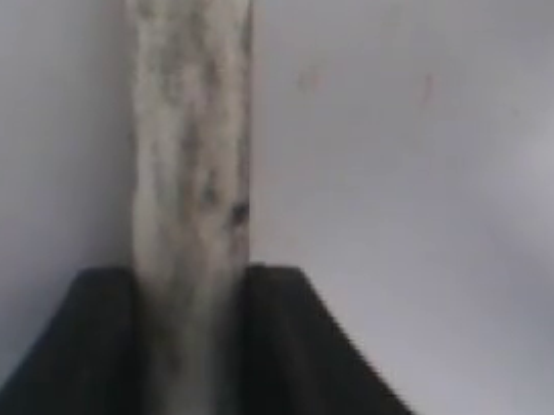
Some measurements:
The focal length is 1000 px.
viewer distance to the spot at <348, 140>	138 mm
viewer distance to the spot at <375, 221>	144 mm
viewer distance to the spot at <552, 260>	156 mm
